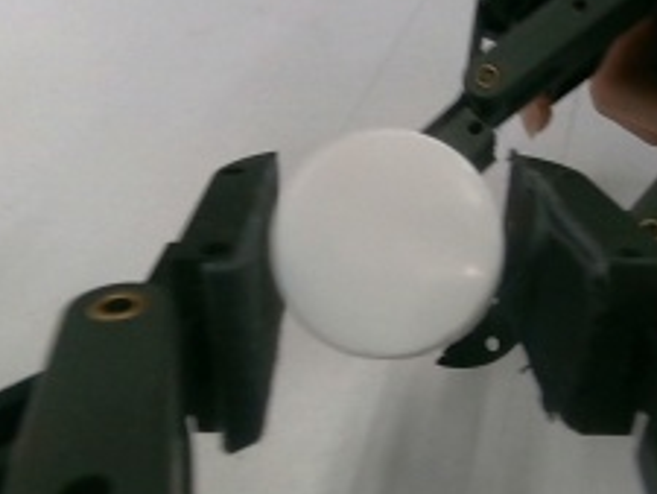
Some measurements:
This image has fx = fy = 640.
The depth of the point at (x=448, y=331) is 8.7cm.
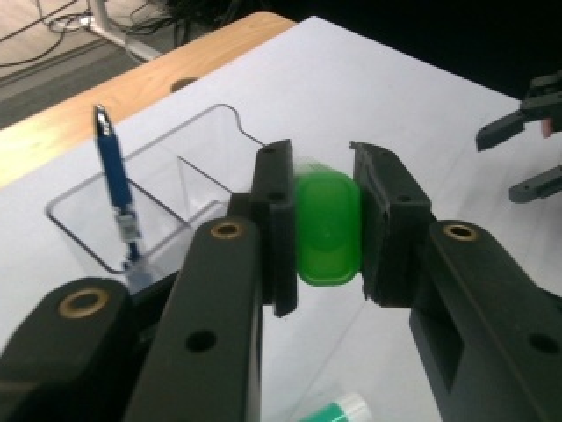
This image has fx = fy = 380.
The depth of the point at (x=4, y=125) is 133.5cm.
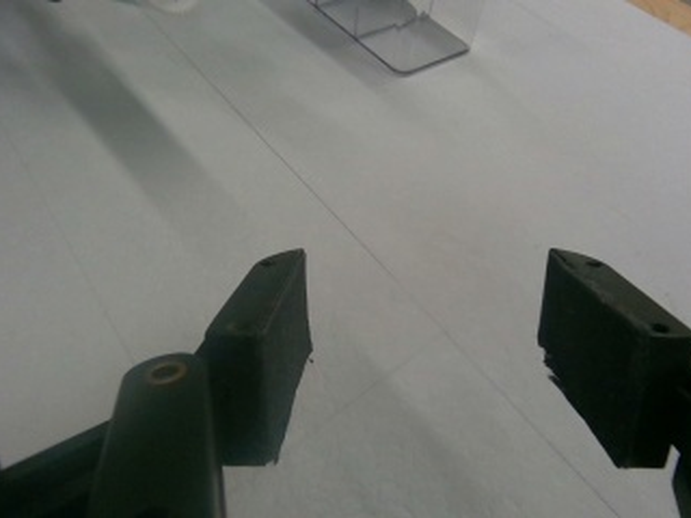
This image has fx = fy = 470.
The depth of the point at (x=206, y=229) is 19.2cm.
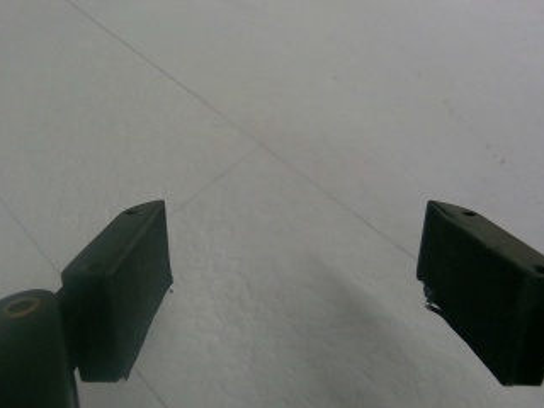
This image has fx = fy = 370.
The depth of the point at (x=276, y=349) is 11.7cm.
